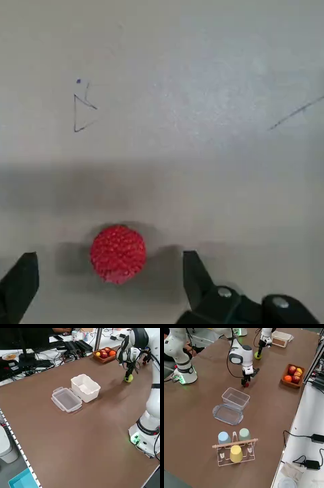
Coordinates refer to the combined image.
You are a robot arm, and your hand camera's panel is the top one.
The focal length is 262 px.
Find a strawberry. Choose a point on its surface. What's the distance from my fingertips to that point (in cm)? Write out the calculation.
Where the fingertips would meet: at (113, 254), depth ≈ 15.6 cm
Strawberry: at (118, 253), depth ≈ 14.2 cm
Ahead = object depth - fingertip depth = 14.2 - 15.6 = -1.4 cm
Right of the fingertips ≈ 0.4 cm
Down from the fingertips ≈ -0.6 cm
Straight-line distance = √(ahead² + right² + down²) = √((-1.4)² + 0.4² + (-0.6)²) = 1.6 cm
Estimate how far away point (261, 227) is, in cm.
15.7
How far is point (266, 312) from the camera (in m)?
0.090
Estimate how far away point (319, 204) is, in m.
0.155
